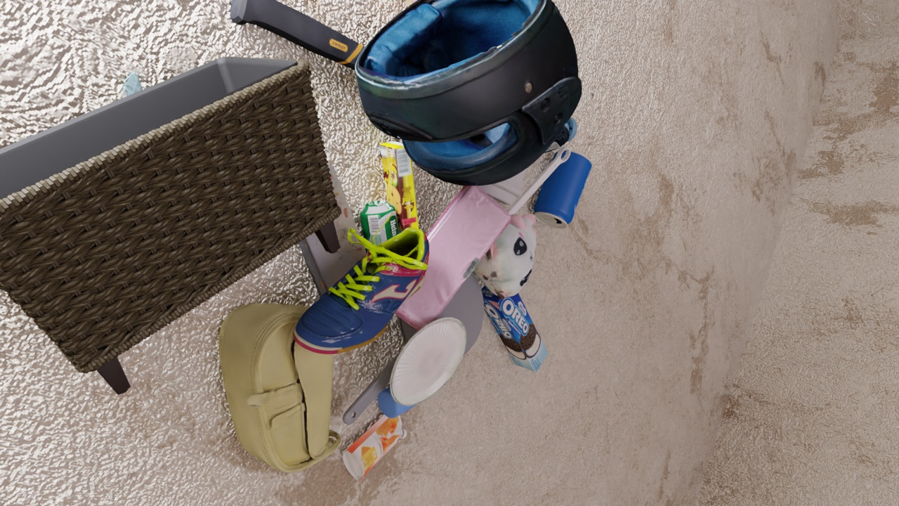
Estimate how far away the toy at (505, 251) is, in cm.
114.4
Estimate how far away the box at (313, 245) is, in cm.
88.5
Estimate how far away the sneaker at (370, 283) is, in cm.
83.6
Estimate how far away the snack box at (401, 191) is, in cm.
96.1
